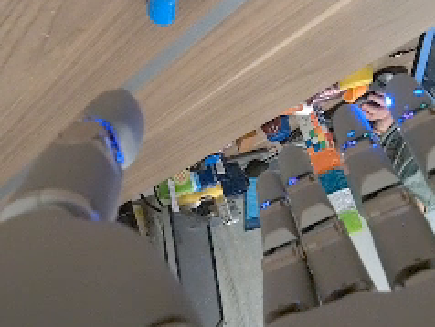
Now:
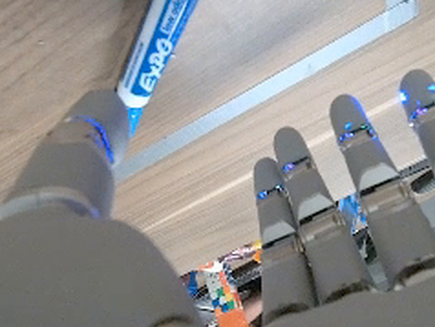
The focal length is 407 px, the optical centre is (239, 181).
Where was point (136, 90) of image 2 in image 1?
out of view
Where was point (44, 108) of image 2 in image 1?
[99, 7]
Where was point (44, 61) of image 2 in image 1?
out of view
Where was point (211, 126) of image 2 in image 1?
out of view
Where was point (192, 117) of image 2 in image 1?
out of view
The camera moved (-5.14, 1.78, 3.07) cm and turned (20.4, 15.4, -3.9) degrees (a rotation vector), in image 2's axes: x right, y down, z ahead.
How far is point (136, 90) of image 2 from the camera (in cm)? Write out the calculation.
Match in image 1: out of view, so can't triangulate
Depth ≈ 21.0 cm
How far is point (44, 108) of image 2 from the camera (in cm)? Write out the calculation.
Match in image 1: (99, 7)
Lens distortion: small, but non-square pixels can throw off triangulation
Depth ≈ 22.1 cm
